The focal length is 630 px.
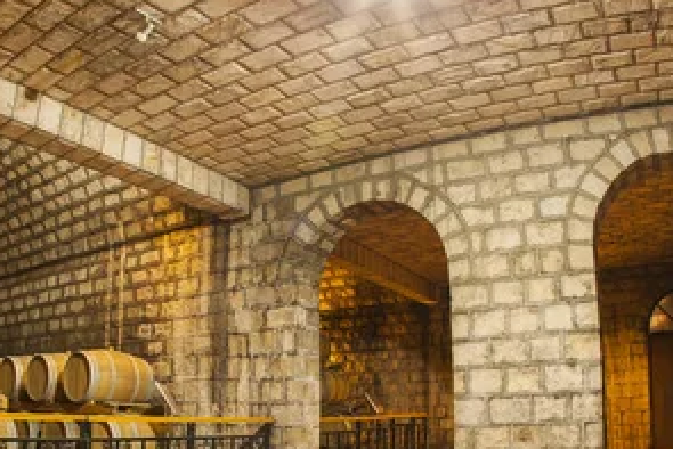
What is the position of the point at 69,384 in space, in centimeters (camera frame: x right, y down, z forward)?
(-346, 207, 770)

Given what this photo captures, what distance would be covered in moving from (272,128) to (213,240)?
2.47 m

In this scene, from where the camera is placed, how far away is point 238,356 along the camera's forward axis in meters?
8.23

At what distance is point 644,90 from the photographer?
6.58 meters

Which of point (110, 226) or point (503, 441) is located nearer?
point (503, 441)

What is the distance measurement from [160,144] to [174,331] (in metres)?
2.96

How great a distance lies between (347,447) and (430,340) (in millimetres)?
5082

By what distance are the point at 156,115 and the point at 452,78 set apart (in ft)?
9.92

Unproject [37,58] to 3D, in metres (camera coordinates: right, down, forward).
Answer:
(-2.65, -1.44, 5.60)

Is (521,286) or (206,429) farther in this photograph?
(206,429)

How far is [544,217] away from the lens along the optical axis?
6957mm

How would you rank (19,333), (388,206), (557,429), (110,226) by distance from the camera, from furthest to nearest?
(19,333)
(110,226)
(388,206)
(557,429)

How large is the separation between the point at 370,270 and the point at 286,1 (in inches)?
313

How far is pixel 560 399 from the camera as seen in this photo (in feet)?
21.1

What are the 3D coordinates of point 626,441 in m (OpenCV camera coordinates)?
(6.17, 4.68, 13.40)

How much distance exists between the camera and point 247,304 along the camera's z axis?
834 centimetres

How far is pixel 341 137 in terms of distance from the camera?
7.33 m

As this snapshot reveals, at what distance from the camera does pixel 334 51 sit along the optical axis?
5.62 meters

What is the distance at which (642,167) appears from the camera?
700 centimetres

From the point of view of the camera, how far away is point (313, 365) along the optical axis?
805 centimetres

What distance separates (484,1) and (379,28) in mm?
812

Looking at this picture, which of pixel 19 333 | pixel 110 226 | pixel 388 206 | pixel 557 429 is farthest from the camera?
pixel 19 333

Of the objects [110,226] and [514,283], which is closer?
[514,283]
